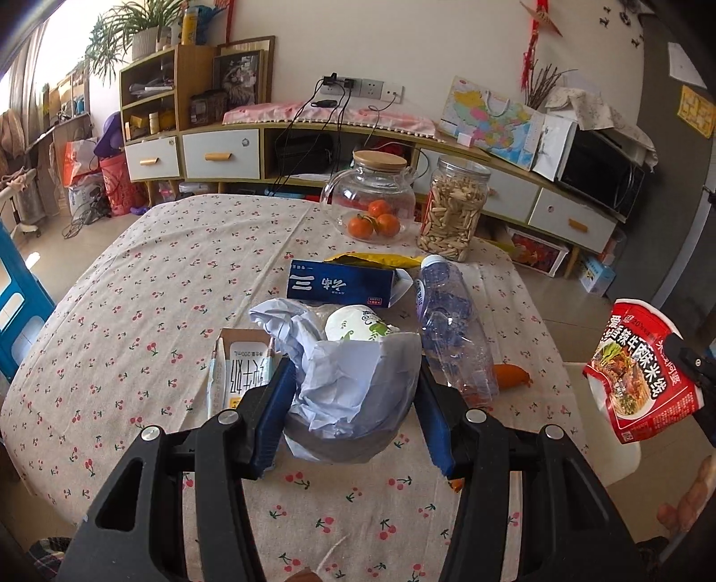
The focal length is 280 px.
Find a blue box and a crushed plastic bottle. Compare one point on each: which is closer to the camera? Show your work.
Blue box: pixel (312, 281), depth ≈ 27.1 cm
Crushed plastic bottle: pixel (456, 346), depth ≈ 22.1 cm
Comparison: 22.1 < 27.1
Closer: crushed plastic bottle
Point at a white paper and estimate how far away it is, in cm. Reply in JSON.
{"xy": [356, 388], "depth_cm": 8.1}
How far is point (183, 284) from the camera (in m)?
0.32
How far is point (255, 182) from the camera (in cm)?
95.1
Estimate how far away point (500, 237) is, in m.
1.04
